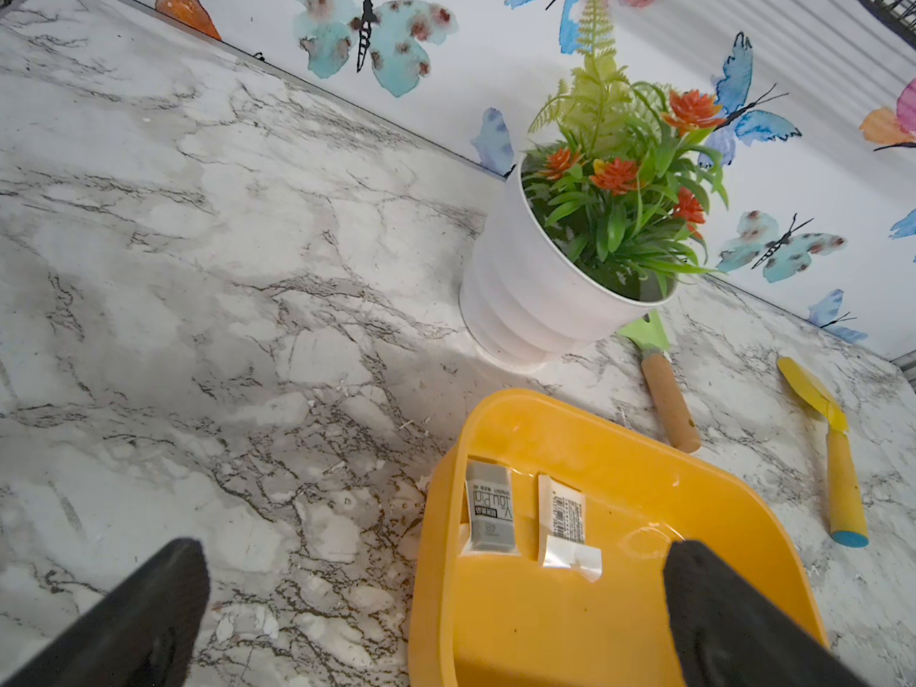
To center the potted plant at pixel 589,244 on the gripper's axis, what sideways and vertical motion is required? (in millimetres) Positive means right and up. (+95, -21)
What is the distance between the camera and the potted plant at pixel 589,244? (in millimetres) 289
